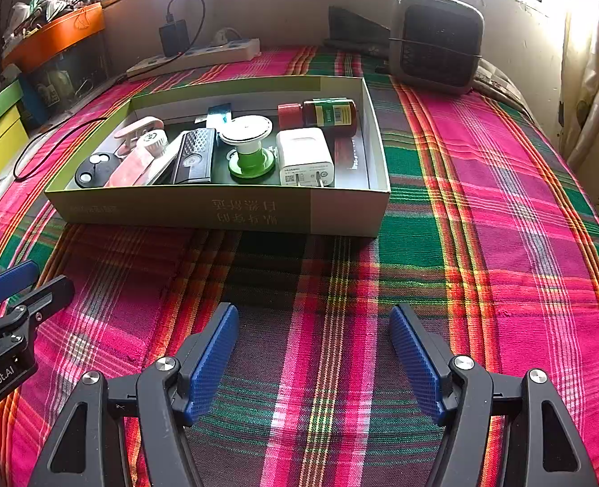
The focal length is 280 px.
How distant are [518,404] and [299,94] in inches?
10.00

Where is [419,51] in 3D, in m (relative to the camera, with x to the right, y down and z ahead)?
(0.140, -0.227, 0.245)

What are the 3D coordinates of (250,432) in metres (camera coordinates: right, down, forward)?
(-0.021, 0.077, 0.092)

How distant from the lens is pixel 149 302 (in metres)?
0.128

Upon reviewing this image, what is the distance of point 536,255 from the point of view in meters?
0.133

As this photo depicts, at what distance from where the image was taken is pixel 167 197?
134 mm

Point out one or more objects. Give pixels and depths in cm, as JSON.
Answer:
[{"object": "red-capped bottle", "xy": [327, 113], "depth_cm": 17.7}, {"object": "black round disc", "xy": [94, 168], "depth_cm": 17.3}, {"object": "white charger", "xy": [305, 157], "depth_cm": 15.7}, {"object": "black remote", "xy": [195, 157], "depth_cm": 16.0}, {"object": "grey heater", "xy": [437, 43], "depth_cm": 22.9}, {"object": "shallow green cardboard box", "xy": [224, 211], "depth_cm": 13.9}]

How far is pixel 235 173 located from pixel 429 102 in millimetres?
237

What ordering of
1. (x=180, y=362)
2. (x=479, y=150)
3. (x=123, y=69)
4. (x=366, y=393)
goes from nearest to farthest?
(x=180, y=362), (x=366, y=393), (x=479, y=150), (x=123, y=69)

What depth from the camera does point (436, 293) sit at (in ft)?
0.411

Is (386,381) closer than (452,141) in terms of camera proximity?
Yes

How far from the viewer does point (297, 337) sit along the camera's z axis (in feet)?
0.384

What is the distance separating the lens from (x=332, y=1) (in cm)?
34.0

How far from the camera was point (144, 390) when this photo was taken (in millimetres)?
60

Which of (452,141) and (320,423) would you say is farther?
(452,141)

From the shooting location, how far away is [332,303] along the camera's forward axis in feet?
0.414

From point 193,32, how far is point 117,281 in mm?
532

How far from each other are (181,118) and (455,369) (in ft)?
0.945
